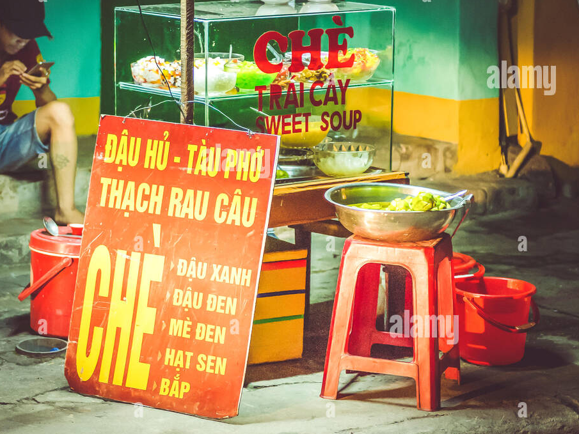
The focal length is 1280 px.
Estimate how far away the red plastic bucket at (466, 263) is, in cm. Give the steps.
Edges: (452, 266), (484, 266)
Physical size ≈ 16.4 cm
Size in pixels = 484 - 452 = 32 px
Depth = focal length · physical size / size in pixels = 1280 · 16.4 / 32 = 656.0 cm
